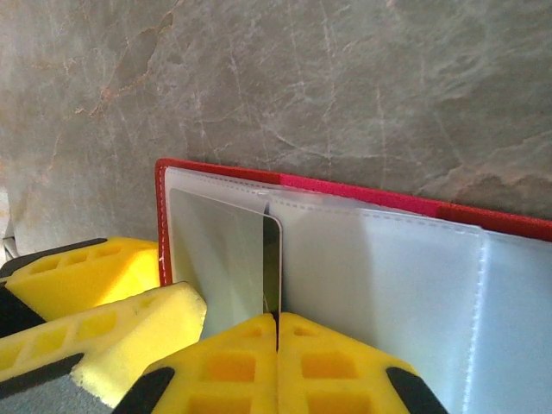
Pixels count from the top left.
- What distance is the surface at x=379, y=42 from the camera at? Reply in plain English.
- Close to 0.071 m.
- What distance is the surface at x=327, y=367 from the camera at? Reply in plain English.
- Close to 0.072 m.
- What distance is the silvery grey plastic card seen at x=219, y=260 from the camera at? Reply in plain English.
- Close to 0.103 m.
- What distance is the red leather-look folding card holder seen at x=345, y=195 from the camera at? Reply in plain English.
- Close to 0.080 m.
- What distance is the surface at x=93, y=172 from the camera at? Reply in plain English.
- Close to 0.198 m.
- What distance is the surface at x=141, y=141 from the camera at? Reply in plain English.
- Close to 0.151 m.
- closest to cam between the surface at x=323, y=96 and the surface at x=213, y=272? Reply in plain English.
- I'd say the surface at x=323, y=96.
